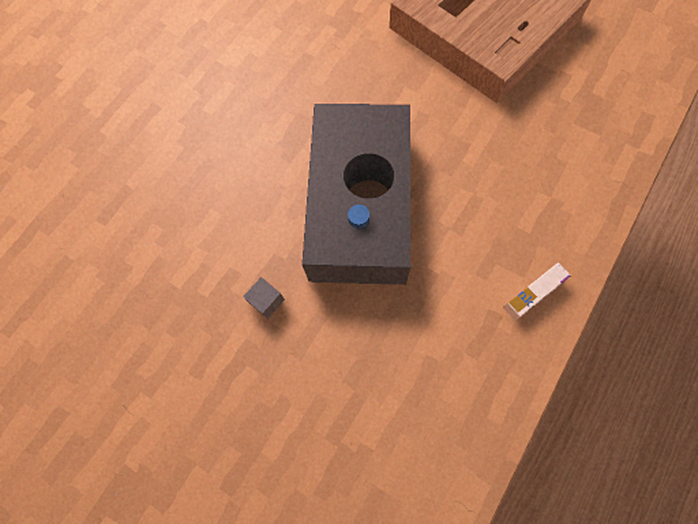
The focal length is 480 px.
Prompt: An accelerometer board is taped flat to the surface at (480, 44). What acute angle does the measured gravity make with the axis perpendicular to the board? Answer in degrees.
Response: about 0°

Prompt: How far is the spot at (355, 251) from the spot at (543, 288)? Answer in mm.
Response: about 154mm

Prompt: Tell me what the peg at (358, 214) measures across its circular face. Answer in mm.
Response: about 16mm

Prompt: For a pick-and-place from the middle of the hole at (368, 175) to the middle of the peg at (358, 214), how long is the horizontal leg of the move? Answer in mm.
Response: about 39mm

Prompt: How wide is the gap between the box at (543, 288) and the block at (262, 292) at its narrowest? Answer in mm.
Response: about 180mm

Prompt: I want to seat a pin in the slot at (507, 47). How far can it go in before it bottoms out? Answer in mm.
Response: about 3mm

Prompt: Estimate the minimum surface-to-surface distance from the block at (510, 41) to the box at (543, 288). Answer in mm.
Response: about 168mm

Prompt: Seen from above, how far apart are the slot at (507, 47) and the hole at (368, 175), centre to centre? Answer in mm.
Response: about 189mm

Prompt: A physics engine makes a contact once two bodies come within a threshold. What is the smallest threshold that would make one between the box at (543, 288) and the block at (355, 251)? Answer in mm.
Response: about 81mm

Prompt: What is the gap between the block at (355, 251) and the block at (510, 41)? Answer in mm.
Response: about 84mm

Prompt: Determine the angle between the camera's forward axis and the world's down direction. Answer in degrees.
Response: about 19°

